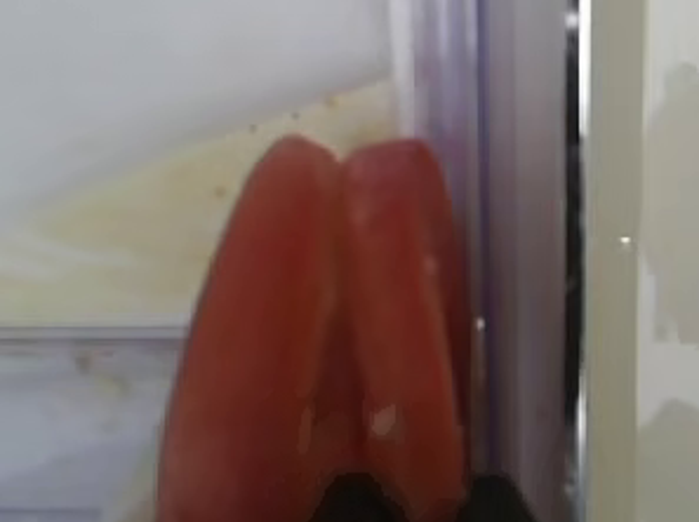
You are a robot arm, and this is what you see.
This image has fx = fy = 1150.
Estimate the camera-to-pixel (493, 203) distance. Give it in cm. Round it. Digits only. 16
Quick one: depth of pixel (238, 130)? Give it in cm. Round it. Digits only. 16
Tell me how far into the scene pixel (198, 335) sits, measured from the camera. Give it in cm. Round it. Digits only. 12
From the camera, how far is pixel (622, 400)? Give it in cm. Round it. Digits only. 16
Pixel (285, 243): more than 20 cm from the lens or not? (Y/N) N
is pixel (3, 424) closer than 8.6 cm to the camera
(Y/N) N
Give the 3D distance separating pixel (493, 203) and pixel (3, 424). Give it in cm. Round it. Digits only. 8
